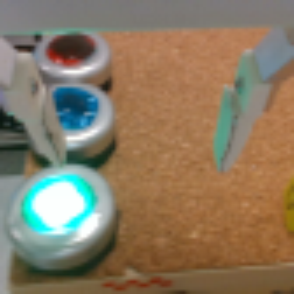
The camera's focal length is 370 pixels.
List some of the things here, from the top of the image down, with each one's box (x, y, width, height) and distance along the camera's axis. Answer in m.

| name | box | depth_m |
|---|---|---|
| blue button light | [52, 88, 46, 42] | 0.277 |
| glowing green button light | [21, 175, 77, 59] | 0.231 |

